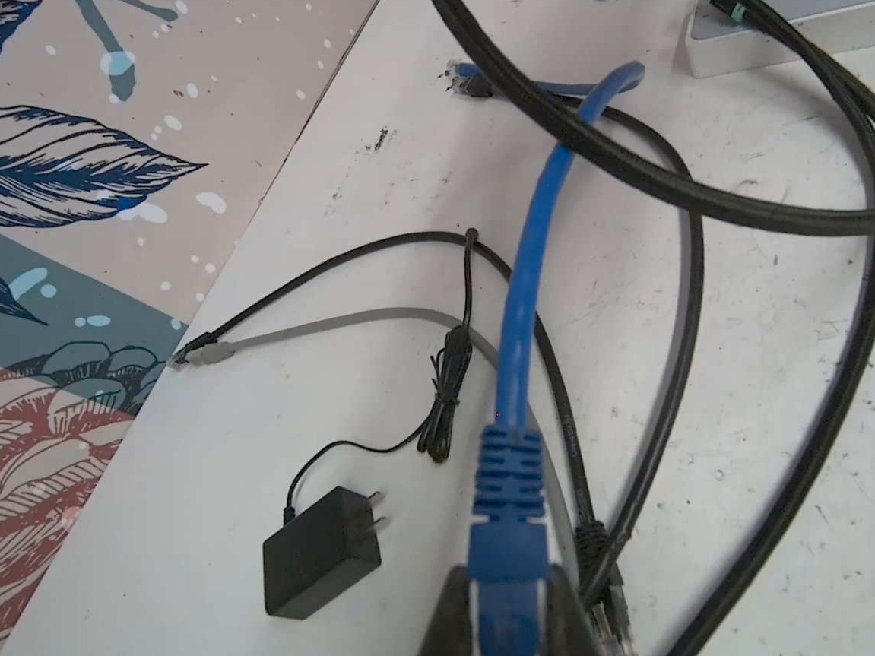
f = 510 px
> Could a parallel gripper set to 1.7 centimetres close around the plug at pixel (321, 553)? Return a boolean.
false
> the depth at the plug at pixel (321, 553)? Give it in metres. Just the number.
0.236
